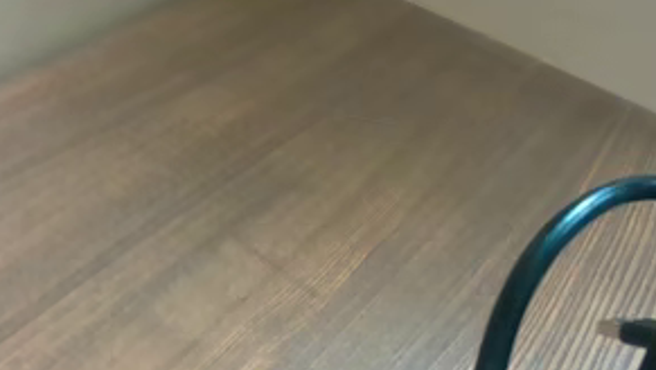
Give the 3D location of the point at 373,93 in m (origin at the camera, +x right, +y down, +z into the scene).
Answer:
(0.050, -0.096, 0.783)

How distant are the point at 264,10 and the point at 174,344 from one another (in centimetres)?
48.2

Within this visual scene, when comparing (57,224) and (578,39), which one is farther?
(578,39)

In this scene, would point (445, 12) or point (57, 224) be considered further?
point (445, 12)

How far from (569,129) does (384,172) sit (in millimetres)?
235

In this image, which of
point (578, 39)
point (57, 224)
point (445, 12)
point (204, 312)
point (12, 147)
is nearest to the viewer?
point (204, 312)

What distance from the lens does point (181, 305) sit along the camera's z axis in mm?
545

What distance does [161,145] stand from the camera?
677 millimetres

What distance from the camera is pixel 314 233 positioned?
619 mm

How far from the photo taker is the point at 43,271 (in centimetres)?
55.4

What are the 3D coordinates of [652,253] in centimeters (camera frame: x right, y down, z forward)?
(30.3, 6.4, 65.2)

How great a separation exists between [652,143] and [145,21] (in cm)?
57.2

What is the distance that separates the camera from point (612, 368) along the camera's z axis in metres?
0.546

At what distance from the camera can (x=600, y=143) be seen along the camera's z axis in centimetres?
77.1

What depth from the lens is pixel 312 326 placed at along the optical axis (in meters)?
0.544

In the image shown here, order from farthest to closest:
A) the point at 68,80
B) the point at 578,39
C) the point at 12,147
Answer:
the point at 578,39 > the point at 68,80 > the point at 12,147

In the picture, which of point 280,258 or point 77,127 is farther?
point 77,127

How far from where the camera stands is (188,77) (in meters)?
0.760

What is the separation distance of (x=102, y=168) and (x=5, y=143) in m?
0.086

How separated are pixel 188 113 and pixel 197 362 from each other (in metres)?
0.285

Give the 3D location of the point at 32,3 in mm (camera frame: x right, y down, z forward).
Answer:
(-274, -169, 726)

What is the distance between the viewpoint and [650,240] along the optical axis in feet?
2.181

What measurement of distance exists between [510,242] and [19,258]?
0.397 metres
